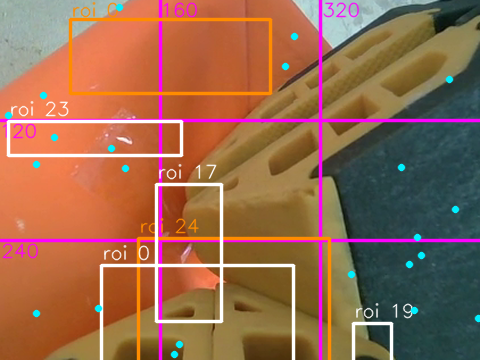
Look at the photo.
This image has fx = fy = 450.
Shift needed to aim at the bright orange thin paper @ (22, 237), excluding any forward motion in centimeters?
Left 3.4 cm and up 2.3 cm.
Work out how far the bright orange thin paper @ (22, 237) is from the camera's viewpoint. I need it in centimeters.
7.7 cm.
